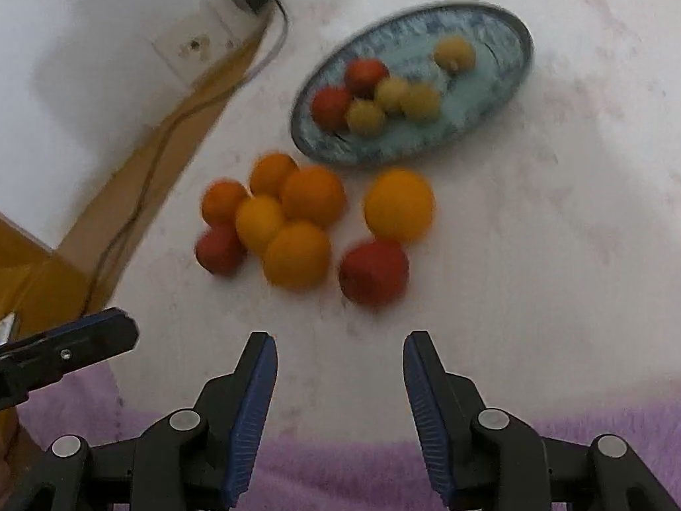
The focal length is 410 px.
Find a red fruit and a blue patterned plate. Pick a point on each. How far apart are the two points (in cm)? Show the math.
Red fruit: pixel (372, 273), depth ≈ 17.1 cm
Blue patterned plate: pixel (401, 40), depth ≈ 30.1 cm
Difference in the image plane ≈ 17.8 cm
Depth difference = 30.1 - 17.1 = 13.0 cm
Distance = √(difference in the image plane² + depth difference²) = √(17.8² + 13.0²) = 22.0 cm
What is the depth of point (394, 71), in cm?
28.5
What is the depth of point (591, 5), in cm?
22.6
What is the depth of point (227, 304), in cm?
24.7
